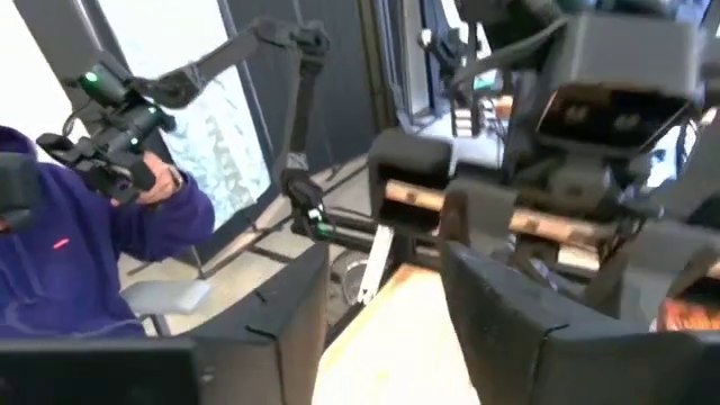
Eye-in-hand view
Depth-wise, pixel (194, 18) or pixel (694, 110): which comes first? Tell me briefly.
Pixel (694, 110), by the look of it.
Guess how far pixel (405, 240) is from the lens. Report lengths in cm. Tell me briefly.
Estimated at 60.7 centimeters.
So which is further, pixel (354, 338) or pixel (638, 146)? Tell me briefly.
Probably pixel (354, 338).
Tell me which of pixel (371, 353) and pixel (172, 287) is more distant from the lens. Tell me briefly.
pixel (172, 287)
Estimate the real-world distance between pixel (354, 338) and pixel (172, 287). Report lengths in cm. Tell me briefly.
The distance is about 50.8 centimeters.
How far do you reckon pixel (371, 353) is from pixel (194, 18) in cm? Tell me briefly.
About 247.3 centimeters, straight-line.
